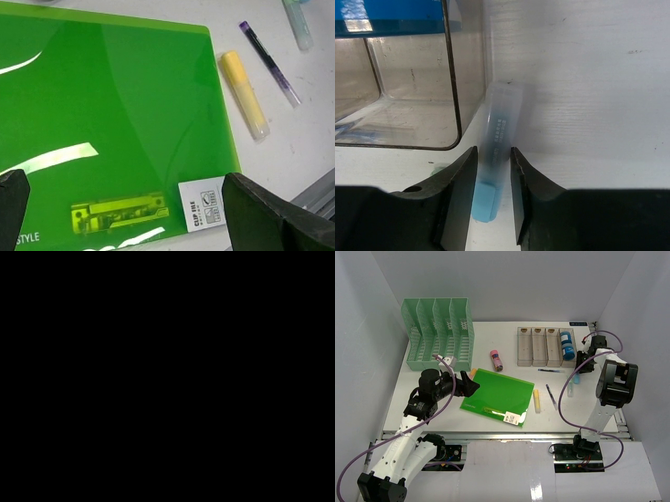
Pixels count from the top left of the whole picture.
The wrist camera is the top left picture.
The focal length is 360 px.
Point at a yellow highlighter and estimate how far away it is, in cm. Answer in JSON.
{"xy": [246, 95], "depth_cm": 45.1}
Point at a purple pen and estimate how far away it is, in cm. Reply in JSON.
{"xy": [269, 63], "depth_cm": 49.7}
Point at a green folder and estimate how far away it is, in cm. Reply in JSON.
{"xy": [79, 99], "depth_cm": 35.8}
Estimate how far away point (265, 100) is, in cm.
48.4
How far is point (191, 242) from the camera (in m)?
0.39
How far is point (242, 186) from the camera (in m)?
0.12
